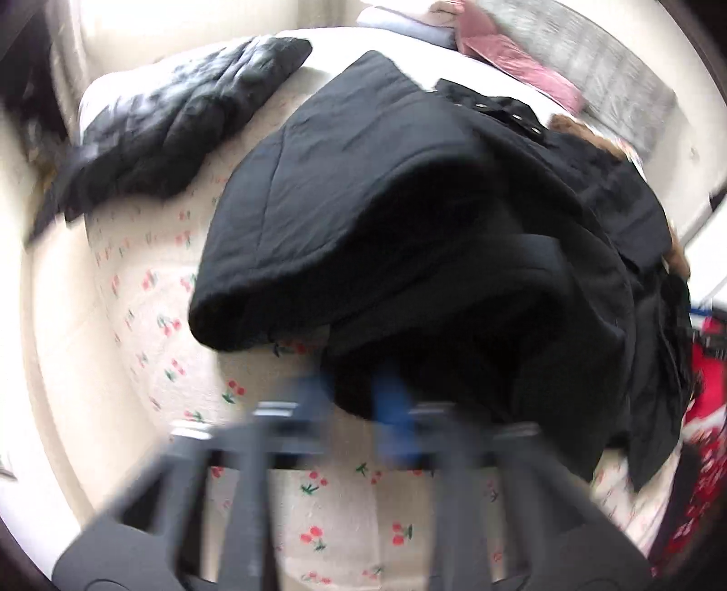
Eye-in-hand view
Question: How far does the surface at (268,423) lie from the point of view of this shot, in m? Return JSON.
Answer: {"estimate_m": 0.07}

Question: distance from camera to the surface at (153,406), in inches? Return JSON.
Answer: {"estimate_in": 5}

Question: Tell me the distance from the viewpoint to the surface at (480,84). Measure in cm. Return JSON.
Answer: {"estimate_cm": 58}

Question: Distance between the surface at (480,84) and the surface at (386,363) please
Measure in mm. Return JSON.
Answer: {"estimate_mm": 855}

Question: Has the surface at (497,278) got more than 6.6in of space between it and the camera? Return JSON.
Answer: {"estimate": false}

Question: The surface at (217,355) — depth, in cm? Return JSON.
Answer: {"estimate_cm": 14}

